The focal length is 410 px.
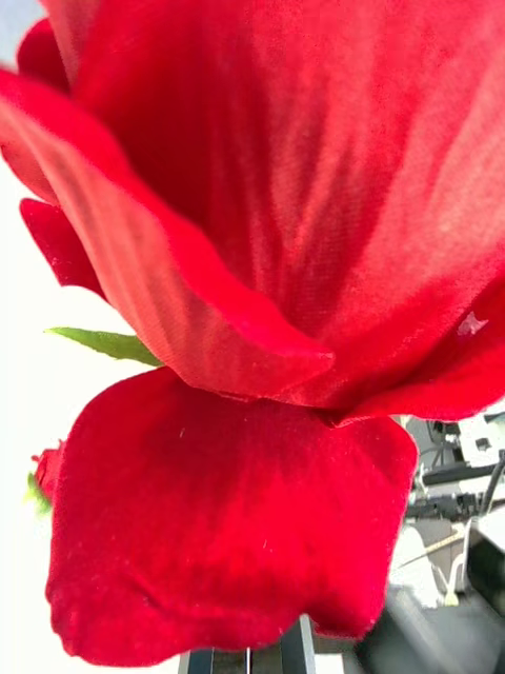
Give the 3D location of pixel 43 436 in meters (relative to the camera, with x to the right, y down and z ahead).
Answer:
(-0.217, 0.105, 0.432)

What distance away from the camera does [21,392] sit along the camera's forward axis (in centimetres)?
42.9

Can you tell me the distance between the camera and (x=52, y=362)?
1.533 ft

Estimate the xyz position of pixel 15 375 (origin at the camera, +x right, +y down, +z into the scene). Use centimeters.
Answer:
(-24.6, 4.0, 42.9)

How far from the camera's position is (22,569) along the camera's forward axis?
14.76 inches

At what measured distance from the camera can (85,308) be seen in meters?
0.53

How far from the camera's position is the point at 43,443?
42.9cm

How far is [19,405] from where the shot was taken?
1.388 ft

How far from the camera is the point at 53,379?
0.46 meters

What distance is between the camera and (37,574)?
0.38 meters

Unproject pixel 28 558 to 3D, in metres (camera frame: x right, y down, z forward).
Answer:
(-0.207, 0.208, 0.382)

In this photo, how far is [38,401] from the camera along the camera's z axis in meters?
0.44
